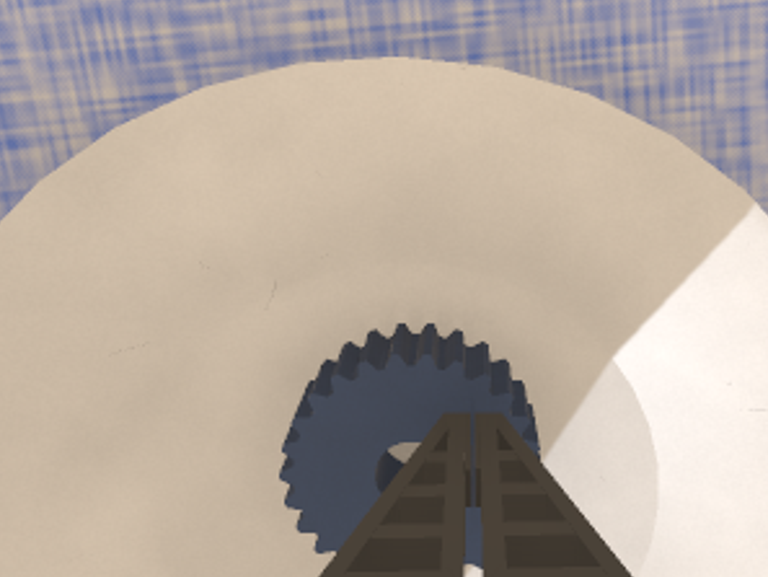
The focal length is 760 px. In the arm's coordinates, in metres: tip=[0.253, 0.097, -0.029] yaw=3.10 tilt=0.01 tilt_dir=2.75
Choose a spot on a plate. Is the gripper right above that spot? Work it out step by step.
Plate: at (301, 244)
Going straight down, the gripper lands at: (472, 423)
Error right in the image ≈ -0.035 m
Error up in the image ≈ 0.035 m
Image right, in the arm's axes = (cos(yaw), sin(yaw)) = (cos(3.10), sin(3.10)) = (-0.999, 0.042)
Image up, in the arm's axes = (-sin(yaw), cos(yaw)) = (-0.042, -0.999)
Move = error right × image right + error up × image up = -0.035 × (-0.999, 0.042) + 0.035 × (-0.042, -0.999) = (0.033, -0.036) m
Target = tip + move = (0.253, 0.097) + (0.033, -0.036) = (0.286, 0.061) m
Length of the move = √(0.033² + (-0.036)²) = 0.049 m
Lined up (within 0.02 m)? 0.049 ≥ 0.02, so no
